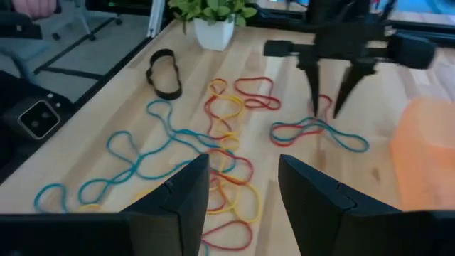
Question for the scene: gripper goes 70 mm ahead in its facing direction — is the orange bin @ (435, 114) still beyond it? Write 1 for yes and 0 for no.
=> 1
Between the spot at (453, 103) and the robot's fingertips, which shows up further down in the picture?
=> The robot's fingertips are further down in the picture.
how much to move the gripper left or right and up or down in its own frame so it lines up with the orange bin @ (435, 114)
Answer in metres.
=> Shift 0.249 m right and 0.031 m down.
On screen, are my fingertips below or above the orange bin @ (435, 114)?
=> The fingertips appear below the orange bin @ (435, 114) in the photo.
